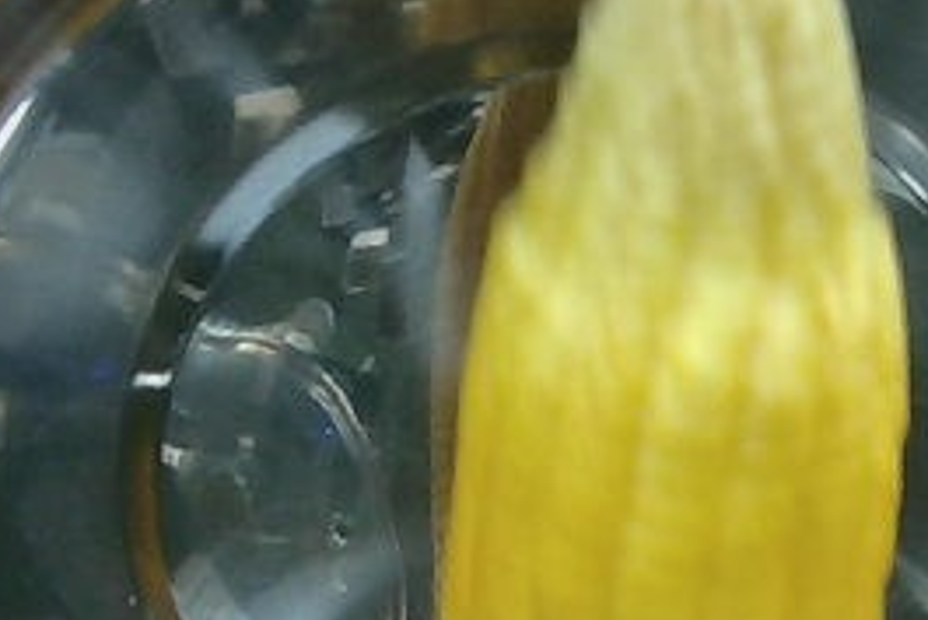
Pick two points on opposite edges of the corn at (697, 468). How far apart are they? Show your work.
True size: about 4.9 cm
Edges: (460, 443), (899, 491)
Size in the image = sqrt((899 - 460)^2 + (491 - 443)^2) = 442 px
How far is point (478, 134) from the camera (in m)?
0.22
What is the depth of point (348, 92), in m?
0.21
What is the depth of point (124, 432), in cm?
23.0
